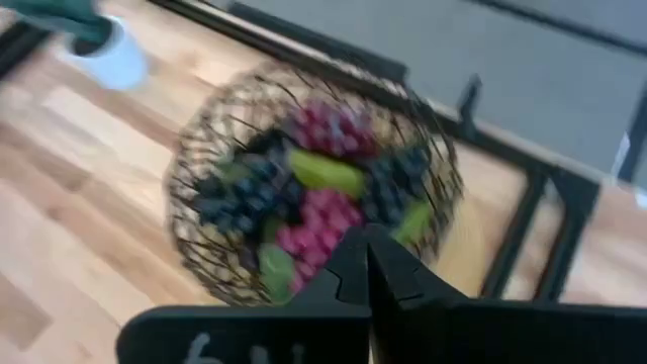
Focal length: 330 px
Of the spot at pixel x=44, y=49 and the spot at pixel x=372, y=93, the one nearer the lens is the spot at pixel x=372, y=93.
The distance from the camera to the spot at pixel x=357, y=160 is 38.0 centimetres.
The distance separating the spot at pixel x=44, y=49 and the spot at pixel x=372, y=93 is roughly 60.7 centimetres.
